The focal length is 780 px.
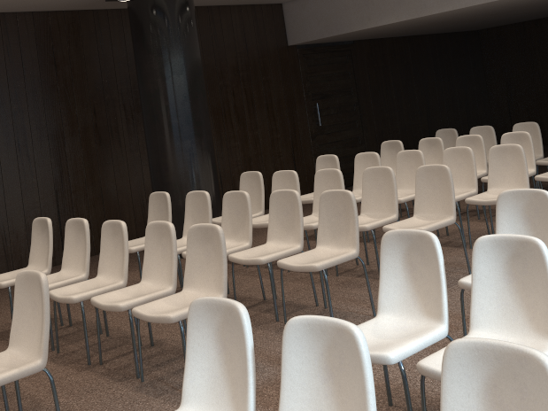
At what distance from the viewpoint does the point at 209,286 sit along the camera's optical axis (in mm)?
5154

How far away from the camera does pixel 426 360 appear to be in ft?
11.2

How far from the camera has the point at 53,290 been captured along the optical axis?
591cm

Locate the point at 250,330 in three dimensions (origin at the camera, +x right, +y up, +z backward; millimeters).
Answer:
(-90, -454, -3016)

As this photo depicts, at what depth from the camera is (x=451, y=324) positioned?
5392mm

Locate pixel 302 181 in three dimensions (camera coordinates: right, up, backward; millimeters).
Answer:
(450, 395, -12486)

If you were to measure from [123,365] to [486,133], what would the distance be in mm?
6476

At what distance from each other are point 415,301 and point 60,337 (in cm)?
347

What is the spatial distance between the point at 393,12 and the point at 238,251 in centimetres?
542

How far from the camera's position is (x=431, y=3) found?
10115 millimetres

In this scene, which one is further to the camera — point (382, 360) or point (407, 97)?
point (407, 97)

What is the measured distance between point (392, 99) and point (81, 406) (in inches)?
399

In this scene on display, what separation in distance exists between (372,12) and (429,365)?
8.27 metres

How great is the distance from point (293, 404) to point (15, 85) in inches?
296

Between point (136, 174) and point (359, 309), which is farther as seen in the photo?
point (136, 174)

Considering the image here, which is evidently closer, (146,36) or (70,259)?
(70,259)

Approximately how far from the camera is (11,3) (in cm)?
862

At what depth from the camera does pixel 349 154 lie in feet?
43.4

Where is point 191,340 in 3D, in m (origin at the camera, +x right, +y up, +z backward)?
(-0.33, -0.53, -3.27)

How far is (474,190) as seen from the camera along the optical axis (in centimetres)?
776

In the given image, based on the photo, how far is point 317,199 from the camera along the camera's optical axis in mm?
7711

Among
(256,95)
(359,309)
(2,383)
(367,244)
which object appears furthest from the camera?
(256,95)

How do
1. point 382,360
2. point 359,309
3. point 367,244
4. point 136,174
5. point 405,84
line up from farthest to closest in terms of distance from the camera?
point 405,84 → point 136,174 → point 367,244 → point 359,309 → point 382,360
